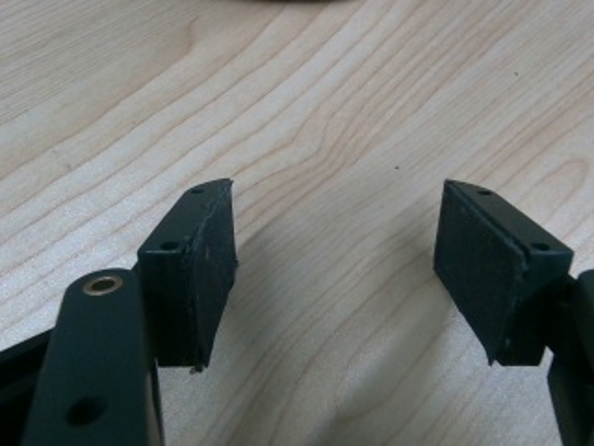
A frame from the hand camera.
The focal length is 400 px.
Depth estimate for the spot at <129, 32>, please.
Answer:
14.8cm
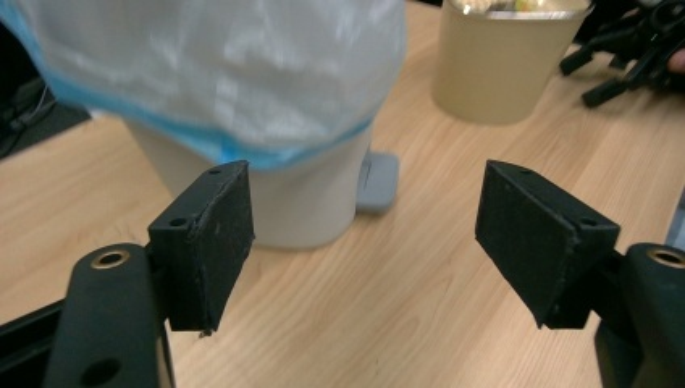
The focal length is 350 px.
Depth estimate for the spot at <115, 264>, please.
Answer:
7.1cm
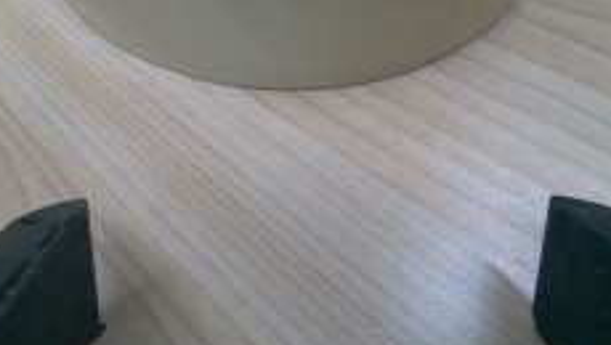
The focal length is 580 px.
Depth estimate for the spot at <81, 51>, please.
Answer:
13.1cm
